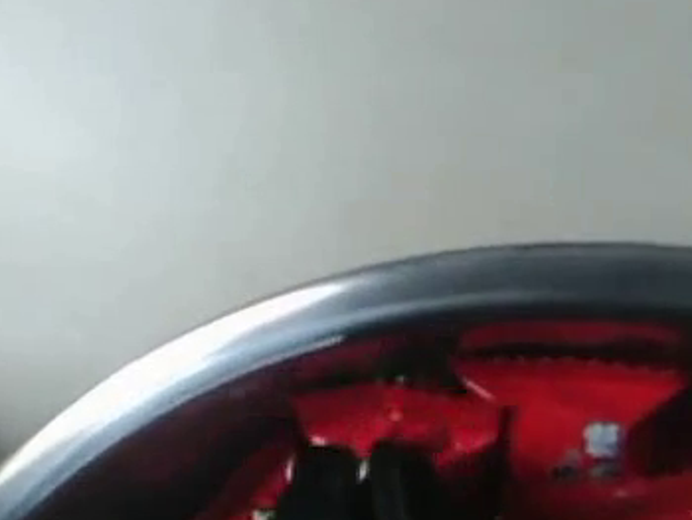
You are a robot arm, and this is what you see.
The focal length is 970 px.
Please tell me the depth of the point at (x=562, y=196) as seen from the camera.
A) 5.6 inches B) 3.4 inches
A
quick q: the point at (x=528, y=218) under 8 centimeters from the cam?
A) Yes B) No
B
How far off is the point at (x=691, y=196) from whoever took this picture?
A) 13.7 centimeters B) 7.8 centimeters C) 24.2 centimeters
A
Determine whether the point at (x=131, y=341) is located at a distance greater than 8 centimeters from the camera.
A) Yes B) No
A
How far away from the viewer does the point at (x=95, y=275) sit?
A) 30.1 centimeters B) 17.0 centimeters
B
